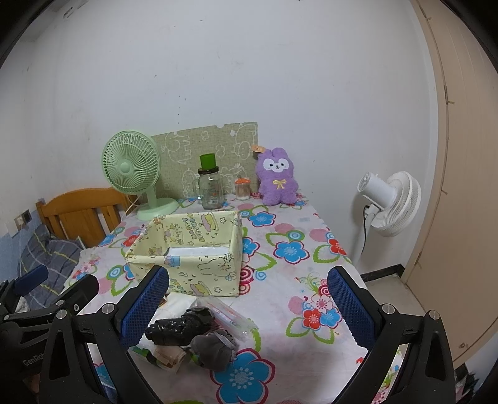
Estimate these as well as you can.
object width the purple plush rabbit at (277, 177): 12.5 cm.
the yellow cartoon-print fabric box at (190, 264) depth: 27.8 cm.
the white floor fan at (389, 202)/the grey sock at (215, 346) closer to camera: The grey sock.
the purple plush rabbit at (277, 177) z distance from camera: 63.7 cm.
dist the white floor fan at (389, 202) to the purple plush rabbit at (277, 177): 46.6 cm.
